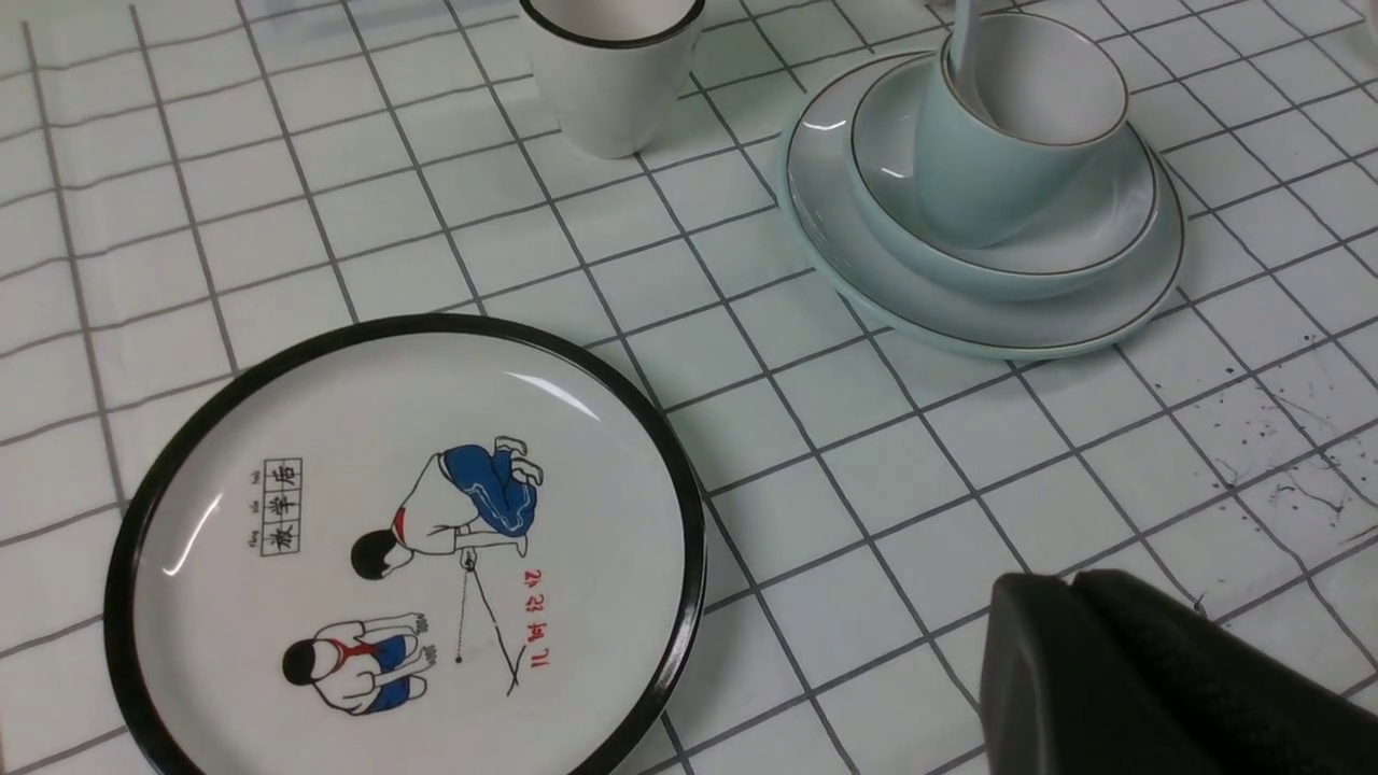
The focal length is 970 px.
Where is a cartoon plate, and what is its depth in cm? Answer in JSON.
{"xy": [323, 431], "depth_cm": 35.2}
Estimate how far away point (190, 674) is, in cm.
30.2
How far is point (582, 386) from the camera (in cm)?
35.9
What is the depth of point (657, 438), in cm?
34.5
